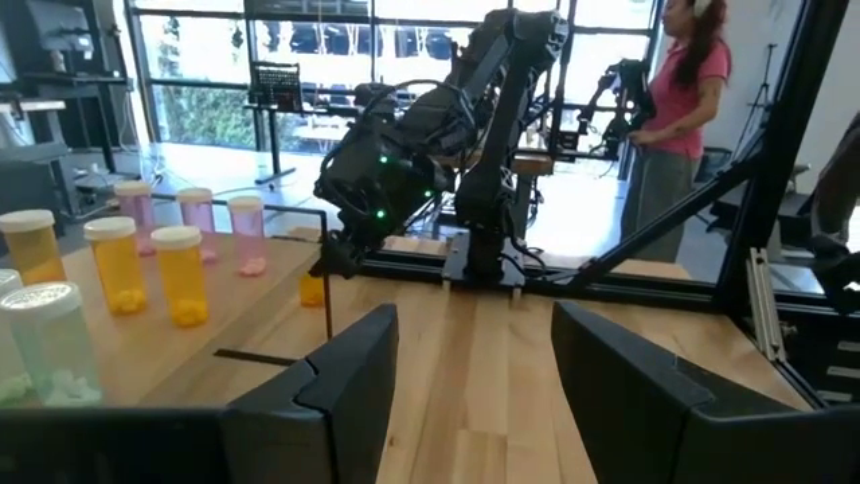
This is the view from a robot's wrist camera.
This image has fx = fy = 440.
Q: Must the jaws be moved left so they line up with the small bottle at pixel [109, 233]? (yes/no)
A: yes
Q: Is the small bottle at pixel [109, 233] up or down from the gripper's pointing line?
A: down
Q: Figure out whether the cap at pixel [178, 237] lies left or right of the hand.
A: left
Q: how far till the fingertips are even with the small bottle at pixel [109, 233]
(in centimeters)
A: 15.4 centimeters
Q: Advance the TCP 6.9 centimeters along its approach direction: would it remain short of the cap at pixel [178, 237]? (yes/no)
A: yes
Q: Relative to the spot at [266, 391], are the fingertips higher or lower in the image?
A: higher
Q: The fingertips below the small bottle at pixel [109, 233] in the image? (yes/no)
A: yes
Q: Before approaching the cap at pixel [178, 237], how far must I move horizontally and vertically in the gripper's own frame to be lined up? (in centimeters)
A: left: 16.3 centimeters, then down: 2.7 centimeters
